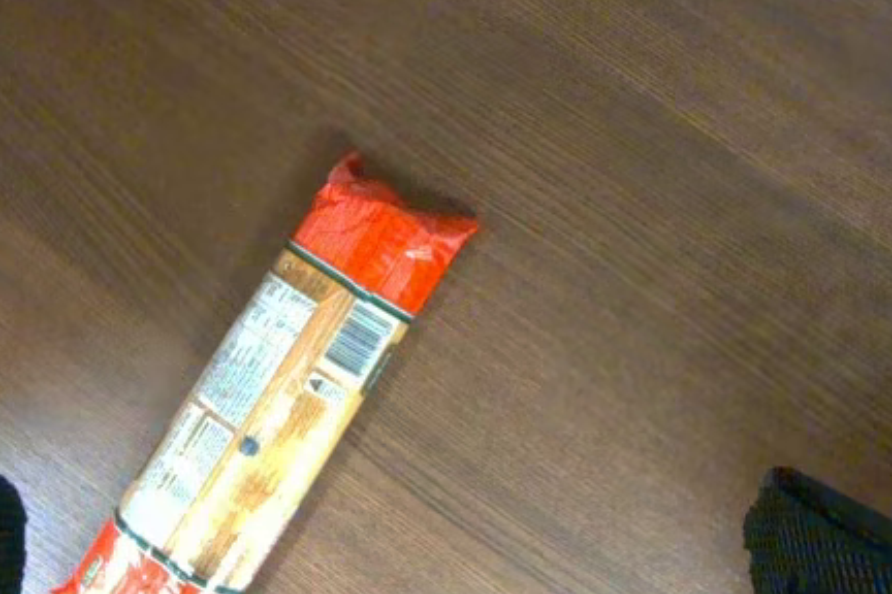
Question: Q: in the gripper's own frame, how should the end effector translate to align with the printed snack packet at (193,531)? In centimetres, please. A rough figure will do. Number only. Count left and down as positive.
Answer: (+12, +21)

